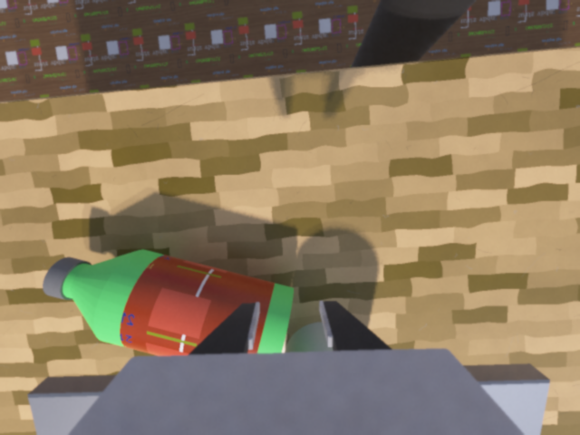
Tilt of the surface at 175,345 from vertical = 78°
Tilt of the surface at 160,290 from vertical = 48°
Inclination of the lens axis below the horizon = 83°
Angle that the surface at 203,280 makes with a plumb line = 23°
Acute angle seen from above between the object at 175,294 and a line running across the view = 14°
